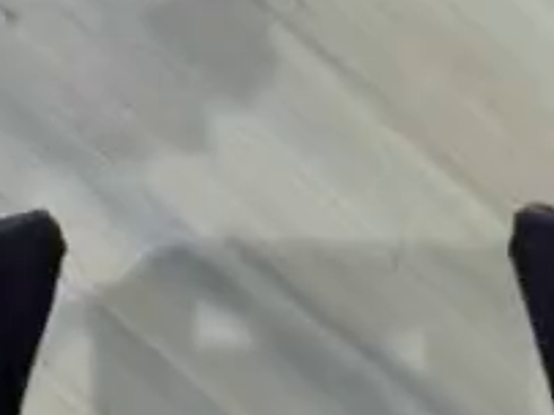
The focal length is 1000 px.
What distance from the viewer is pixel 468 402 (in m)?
0.456

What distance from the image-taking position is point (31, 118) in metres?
0.435

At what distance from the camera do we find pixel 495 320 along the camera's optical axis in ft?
1.498

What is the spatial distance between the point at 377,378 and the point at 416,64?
143 mm

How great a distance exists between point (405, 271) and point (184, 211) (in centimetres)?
10.3

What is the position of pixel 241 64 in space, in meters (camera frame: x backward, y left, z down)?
(-0.443, 0.016, -0.064)

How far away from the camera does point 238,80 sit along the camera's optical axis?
443 mm

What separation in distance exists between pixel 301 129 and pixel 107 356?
0.131 metres

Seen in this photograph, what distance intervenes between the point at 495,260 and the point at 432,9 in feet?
0.387

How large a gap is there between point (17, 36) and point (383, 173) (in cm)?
17.2

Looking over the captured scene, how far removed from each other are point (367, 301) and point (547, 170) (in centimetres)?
10.2

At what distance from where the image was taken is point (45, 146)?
1.431 feet

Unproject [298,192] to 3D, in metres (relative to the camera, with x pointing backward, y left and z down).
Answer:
(-0.447, -0.010, -0.007)

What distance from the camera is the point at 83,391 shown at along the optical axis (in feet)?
1.445

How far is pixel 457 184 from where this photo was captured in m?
0.453

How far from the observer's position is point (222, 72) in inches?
17.42

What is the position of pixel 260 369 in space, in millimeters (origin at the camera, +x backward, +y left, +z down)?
(-447, 7, 72)

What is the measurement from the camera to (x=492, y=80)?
45.4cm
